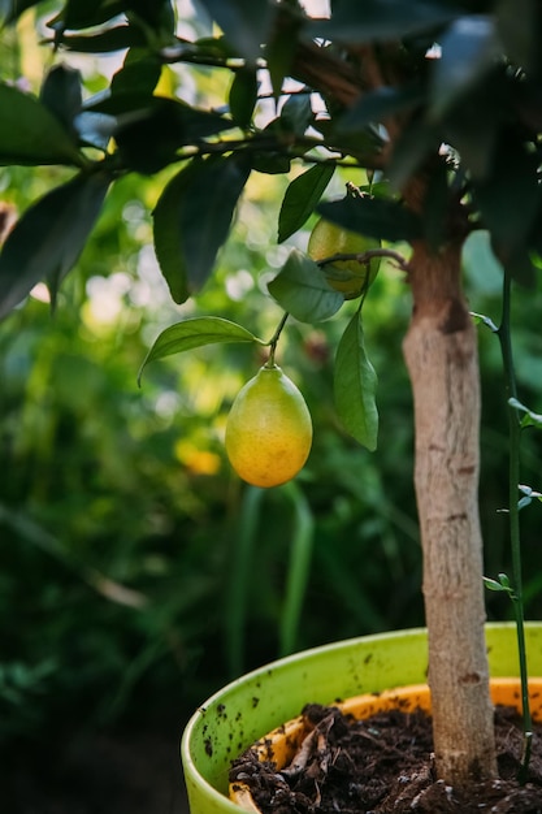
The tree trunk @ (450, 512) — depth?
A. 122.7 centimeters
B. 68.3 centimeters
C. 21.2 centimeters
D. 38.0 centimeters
B. 68.3 centimeters
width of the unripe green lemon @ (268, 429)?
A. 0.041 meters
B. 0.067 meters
A. 0.041 meters
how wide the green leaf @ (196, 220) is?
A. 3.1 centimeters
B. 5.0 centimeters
A. 3.1 centimeters
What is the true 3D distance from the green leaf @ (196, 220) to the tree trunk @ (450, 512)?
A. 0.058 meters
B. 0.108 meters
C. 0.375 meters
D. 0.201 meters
D. 0.201 meters
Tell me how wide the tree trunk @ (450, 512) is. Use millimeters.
28 millimeters
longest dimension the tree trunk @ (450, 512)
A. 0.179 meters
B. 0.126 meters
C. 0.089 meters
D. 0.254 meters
D. 0.254 meters
